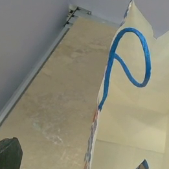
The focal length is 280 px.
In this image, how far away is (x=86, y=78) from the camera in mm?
620

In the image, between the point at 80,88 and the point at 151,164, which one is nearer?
the point at 151,164

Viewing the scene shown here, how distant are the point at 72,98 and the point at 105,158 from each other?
14.8 cm

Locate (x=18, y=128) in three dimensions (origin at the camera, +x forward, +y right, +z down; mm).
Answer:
(551, -125, 86)

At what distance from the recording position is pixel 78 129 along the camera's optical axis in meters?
0.551

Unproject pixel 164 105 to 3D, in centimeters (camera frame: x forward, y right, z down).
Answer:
(57.6, 17.1, 4.4)

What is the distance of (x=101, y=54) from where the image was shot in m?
0.659

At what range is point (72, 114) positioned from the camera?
56.9cm

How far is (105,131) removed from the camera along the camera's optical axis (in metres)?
0.548

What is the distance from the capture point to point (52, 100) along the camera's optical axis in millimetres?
587

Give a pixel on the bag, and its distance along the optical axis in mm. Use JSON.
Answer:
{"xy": [139, 125], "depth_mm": 556}

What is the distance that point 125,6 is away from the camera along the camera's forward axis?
68.5 cm

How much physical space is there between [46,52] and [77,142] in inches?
10.59

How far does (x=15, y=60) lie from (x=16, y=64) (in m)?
0.014

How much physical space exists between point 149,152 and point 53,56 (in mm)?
304

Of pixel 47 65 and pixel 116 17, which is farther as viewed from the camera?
pixel 116 17

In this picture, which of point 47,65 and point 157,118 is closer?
point 157,118

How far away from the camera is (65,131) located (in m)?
0.549
